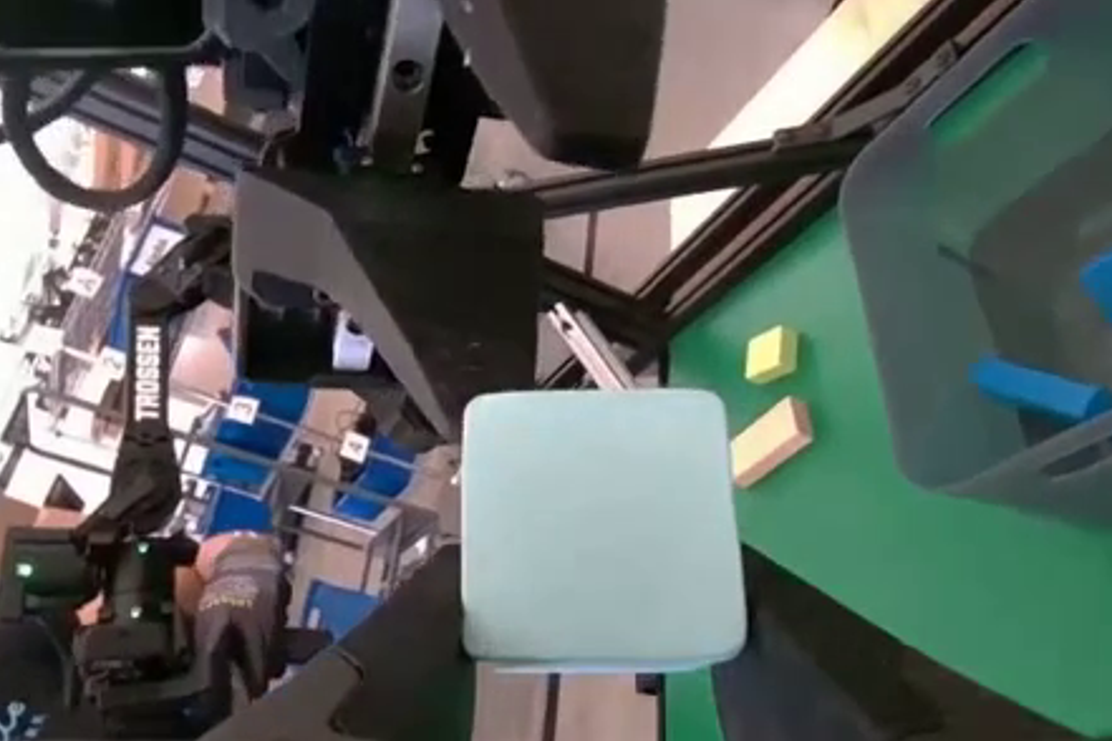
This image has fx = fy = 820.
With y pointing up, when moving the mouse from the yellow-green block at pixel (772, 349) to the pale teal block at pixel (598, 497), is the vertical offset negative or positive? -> negative
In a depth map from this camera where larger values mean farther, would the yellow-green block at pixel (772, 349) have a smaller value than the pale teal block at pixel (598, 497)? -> no
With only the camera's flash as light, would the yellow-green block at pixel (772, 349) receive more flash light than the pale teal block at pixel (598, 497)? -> no
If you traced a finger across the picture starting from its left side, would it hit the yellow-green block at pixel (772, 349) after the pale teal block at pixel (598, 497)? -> yes
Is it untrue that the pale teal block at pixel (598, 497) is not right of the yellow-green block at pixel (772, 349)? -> no
